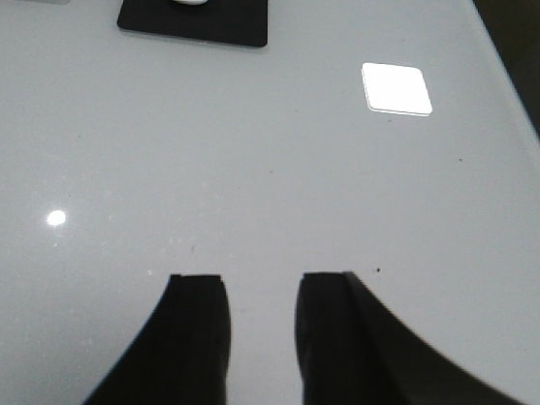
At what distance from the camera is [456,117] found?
51.0 centimetres

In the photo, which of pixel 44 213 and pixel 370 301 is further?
pixel 44 213

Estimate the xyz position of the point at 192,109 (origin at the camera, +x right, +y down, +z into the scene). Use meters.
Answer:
(-0.075, -0.090, 0.454)

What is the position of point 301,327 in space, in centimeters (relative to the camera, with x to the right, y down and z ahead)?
(0.7, 2.7, 10.5)

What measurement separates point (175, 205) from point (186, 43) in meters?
0.208

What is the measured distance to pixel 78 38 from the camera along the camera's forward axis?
481 millimetres

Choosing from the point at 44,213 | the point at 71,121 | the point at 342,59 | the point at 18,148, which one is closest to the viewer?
the point at 44,213

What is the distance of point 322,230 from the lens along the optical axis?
1.324 ft

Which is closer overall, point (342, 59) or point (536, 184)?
point (536, 184)

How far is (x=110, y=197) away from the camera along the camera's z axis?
38.6 centimetres

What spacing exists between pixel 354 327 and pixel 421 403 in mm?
26

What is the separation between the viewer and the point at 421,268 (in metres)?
0.400

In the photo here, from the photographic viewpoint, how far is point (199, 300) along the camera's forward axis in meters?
0.099

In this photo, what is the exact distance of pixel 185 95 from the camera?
46.3cm

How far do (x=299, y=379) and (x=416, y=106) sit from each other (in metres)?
0.315

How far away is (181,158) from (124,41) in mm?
165

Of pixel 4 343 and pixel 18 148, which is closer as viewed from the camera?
pixel 4 343

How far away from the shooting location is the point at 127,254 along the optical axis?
0.361 m

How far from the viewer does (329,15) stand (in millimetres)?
576

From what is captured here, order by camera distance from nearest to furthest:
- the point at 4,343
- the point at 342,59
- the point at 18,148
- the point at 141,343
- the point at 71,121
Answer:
the point at 141,343
the point at 4,343
the point at 18,148
the point at 71,121
the point at 342,59

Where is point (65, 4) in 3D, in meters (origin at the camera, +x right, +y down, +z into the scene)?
(-0.222, -0.215, 0.506)

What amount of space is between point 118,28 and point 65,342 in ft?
1.092

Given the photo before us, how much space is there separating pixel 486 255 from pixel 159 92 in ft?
1.086
